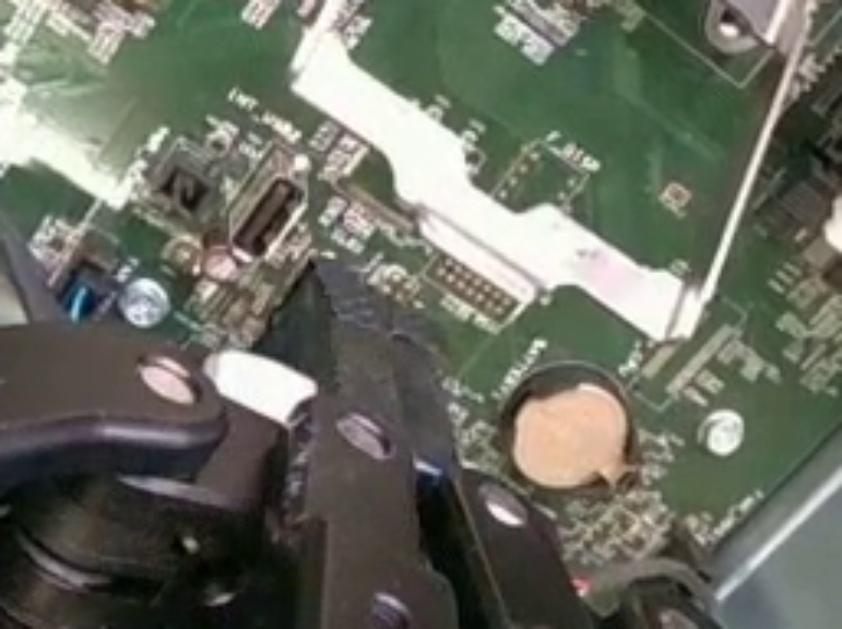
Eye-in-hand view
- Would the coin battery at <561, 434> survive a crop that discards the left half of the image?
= yes
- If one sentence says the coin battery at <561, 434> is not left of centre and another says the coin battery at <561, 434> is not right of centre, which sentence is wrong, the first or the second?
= the second
